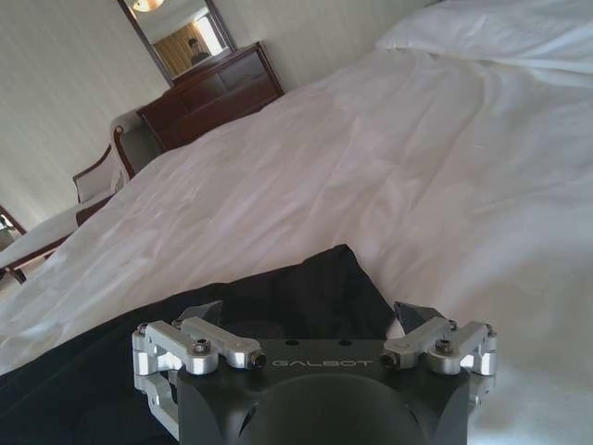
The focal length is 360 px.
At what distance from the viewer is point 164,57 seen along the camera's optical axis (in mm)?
3192

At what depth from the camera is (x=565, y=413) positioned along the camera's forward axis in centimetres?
17.5

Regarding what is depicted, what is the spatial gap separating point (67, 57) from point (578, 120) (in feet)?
12.88

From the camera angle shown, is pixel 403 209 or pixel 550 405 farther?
pixel 403 209

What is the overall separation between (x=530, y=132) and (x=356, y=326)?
269 millimetres

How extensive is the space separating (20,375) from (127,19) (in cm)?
343.6

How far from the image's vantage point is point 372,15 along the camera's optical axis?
310.3 cm

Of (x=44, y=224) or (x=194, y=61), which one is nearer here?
(x=194, y=61)

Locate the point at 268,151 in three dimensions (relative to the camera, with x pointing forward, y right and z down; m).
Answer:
(0.844, -0.056, -0.172)

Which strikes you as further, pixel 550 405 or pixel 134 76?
pixel 134 76

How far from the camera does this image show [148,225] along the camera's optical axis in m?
0.79

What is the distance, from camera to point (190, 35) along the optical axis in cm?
312.0

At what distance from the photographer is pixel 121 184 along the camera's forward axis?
3.06 m

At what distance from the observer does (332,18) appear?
3110 millimetres

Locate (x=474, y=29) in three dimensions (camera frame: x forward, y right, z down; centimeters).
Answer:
(75.5, 38.3, -41.3)

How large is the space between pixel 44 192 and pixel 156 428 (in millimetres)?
4346

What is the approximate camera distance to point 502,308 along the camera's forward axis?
0.762 feet

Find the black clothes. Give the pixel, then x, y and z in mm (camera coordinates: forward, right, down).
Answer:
[121, 372], at (338, -160, 138)
